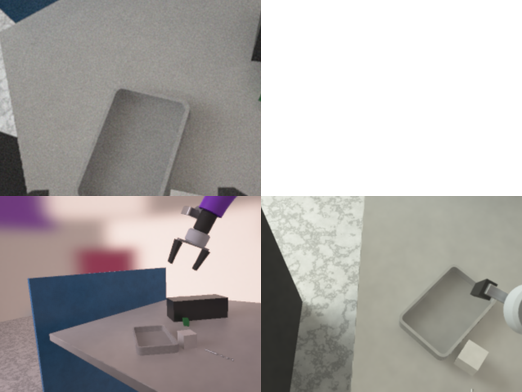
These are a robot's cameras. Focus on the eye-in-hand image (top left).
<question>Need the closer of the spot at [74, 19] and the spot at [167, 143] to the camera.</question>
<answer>The spot at [167, 143].</answer>
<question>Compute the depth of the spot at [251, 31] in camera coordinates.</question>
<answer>41.8 cm.</answer>
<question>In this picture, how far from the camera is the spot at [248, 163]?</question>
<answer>34.6 cm.</answer>
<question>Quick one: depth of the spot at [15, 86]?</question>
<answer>51.6 cm.</answer>
